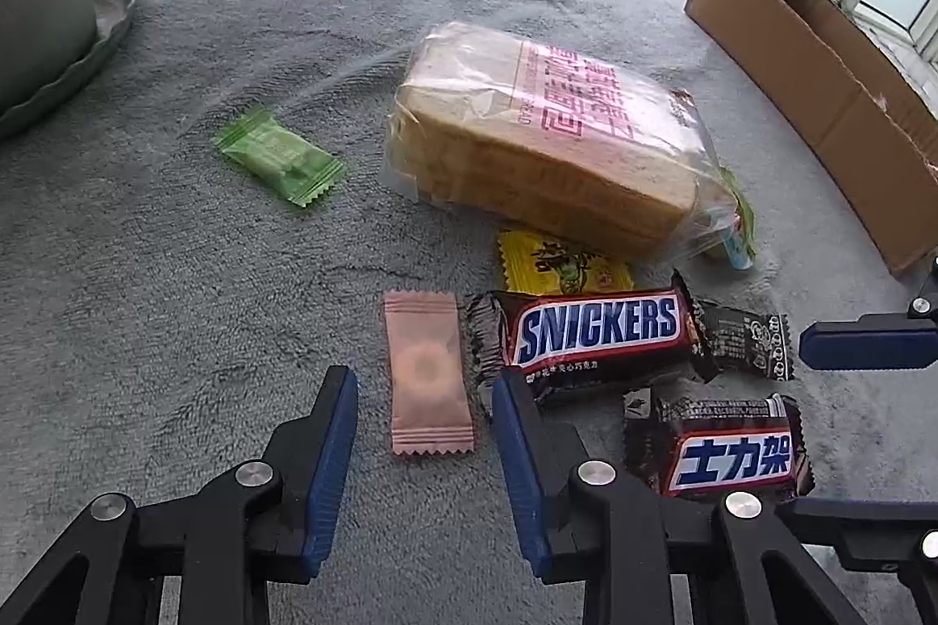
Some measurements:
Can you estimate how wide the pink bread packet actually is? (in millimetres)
19 millimetres.
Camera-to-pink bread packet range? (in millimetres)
128 millimetres.
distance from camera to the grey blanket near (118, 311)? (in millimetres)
127 millimetres.
